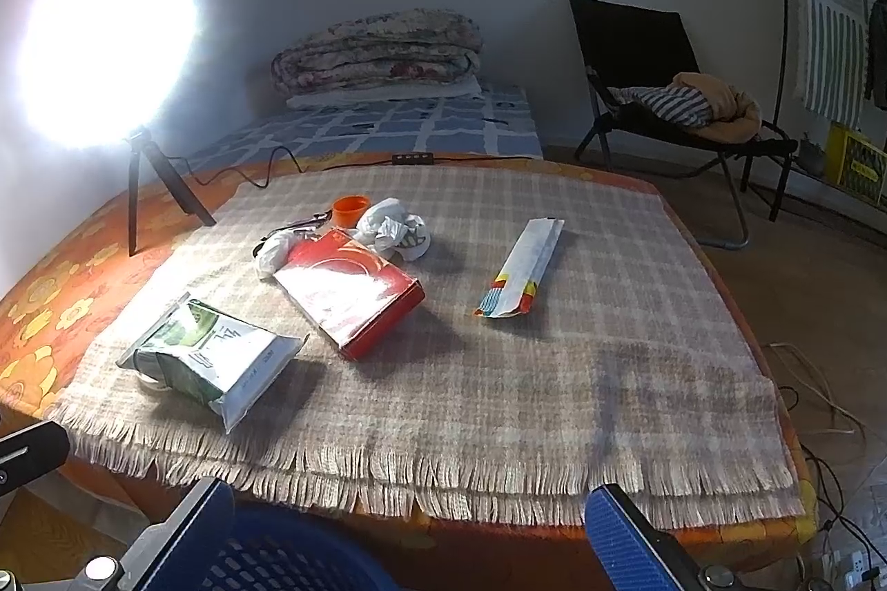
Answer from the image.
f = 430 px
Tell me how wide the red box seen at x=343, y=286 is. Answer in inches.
3 inches.
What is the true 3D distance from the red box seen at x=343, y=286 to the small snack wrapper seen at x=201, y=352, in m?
0.12 meters.
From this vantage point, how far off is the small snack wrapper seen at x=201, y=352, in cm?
29 centimeters.
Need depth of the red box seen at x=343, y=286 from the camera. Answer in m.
0.33 meters.
